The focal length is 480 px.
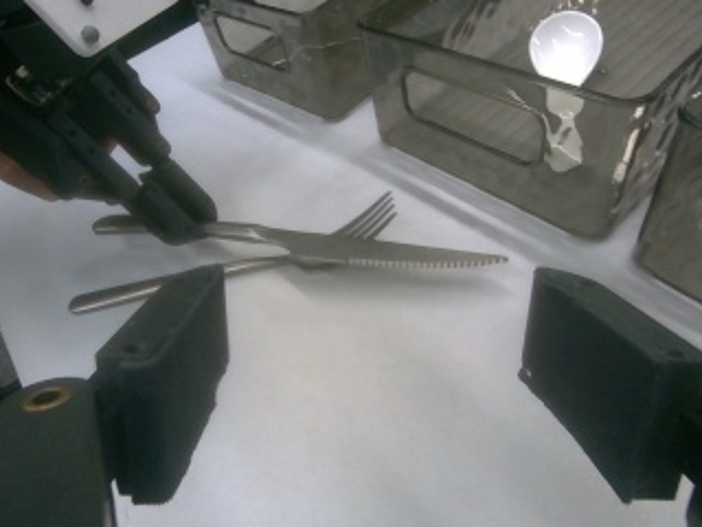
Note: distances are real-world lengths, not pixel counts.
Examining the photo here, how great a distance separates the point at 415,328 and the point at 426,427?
4.5cm

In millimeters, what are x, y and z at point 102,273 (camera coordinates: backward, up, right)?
(-278, -6, -149)

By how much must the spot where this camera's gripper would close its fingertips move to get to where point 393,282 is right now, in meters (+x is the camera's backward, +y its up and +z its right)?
(-0.122, -0.003, 0.016)

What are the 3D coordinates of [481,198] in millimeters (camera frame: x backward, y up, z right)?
(-260, 35, 70)

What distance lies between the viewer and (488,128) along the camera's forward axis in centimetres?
29.3

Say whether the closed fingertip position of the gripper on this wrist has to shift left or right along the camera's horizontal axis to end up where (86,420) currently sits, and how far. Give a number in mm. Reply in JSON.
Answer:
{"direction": "left", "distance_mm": 37}

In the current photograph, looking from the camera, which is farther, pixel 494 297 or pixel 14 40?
pixel 494 297

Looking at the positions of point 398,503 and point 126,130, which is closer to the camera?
point 398,503

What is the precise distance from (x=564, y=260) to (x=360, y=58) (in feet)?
0.621

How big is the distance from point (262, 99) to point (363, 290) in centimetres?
21.3

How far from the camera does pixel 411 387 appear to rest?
0.651 feet

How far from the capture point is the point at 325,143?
0.320 meters

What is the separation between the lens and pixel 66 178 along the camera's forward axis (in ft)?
0.668

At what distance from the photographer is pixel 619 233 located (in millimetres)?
229

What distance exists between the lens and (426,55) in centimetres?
22.7

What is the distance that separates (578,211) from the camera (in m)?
0.219

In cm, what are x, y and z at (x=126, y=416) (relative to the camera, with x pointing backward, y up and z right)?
(-6.5, -2.1, -3.1)

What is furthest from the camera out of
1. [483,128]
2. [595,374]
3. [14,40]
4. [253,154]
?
[253,154]

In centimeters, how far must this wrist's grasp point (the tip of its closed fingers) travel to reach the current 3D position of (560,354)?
4.2

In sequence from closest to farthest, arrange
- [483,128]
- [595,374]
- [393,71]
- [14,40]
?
[595,374]
[14,40]
[393,71]
[483,128]

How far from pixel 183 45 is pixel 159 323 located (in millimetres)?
479

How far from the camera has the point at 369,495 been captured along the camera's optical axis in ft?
0.571

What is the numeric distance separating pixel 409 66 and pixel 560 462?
19.0 cm

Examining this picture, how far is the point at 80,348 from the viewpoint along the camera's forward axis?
0.801 ft

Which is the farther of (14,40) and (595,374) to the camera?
(14,40)

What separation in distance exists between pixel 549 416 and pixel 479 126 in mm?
182

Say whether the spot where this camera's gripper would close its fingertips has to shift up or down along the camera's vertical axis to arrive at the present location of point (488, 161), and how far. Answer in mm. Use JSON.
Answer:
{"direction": "up", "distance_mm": 58}
